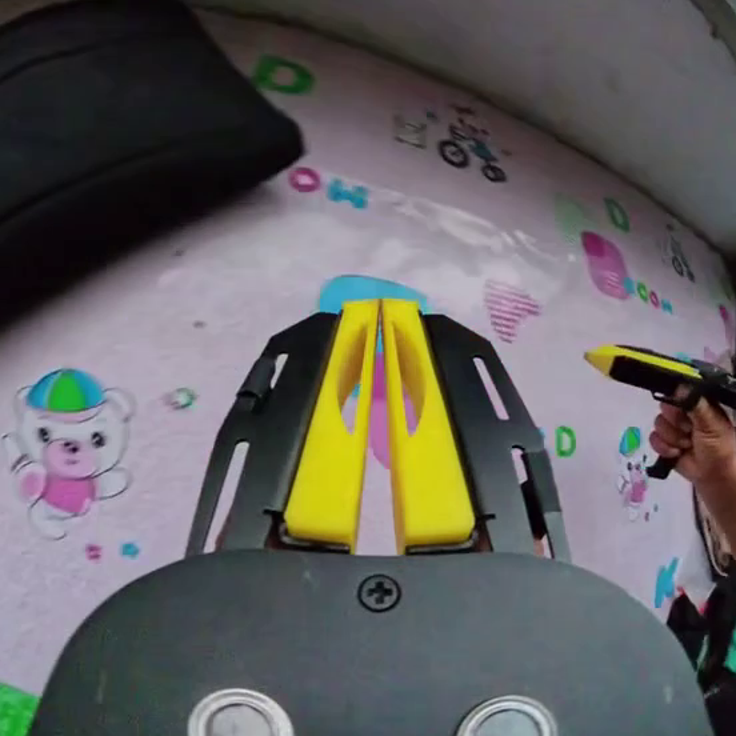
Q1. Measure how far the pink printed mat seen at 256,299 and pixel 274,144 are from each other. (Unit: millimeters)
A1. around 124 mm

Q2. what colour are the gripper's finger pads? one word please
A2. yellow

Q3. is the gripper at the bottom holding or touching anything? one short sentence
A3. no, there's nothing between its fingers.

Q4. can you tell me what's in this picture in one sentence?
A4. a gripper with two fingers points over a pale pink surface printed with cartoon bears, letters and shapes, with a black padded-looking object at the upper left and a hand holding another gripper-like tool on the right.

